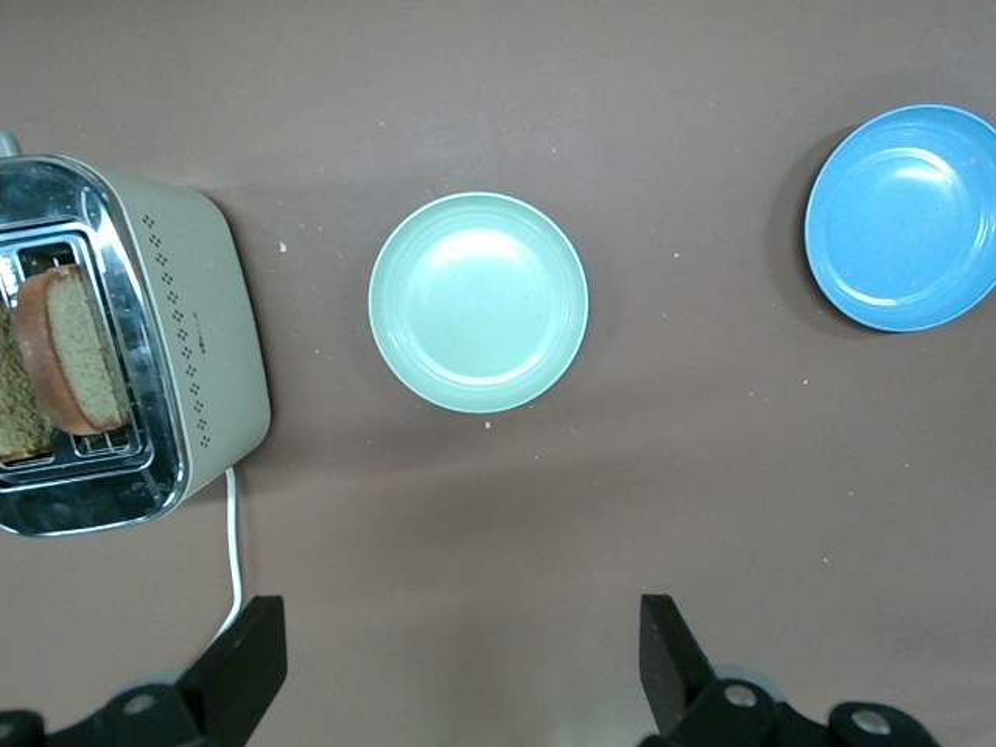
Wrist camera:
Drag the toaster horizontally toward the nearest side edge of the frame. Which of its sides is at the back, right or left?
right
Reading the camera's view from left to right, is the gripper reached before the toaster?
no
